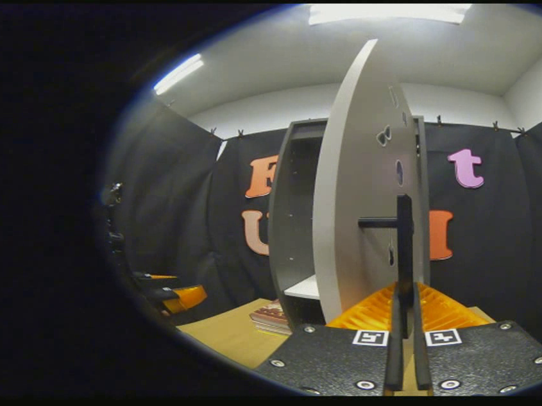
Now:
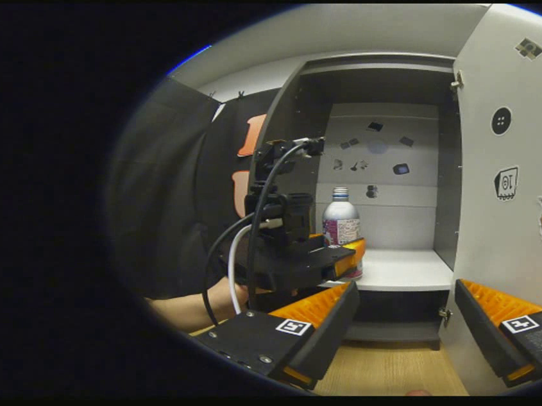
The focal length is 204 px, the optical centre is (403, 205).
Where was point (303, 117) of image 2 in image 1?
[298, 177]
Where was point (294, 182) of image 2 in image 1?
[296, 226]
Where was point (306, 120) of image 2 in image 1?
[302, 177]
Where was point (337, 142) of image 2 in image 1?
hidden
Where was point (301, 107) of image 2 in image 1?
[297, 168]
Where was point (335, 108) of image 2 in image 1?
hidden
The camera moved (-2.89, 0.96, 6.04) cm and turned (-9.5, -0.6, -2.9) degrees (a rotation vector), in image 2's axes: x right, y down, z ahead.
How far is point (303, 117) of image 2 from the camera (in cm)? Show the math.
Same point in image 1: (298, 177)
Lens distortion: too large to triangulate
Estimated depth ~ 16.7 cm
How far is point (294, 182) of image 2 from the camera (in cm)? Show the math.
Same point in image 1: (296, 226)
Lens distortion: too large to triangulate
Estimated depth ~ 17.5 cm
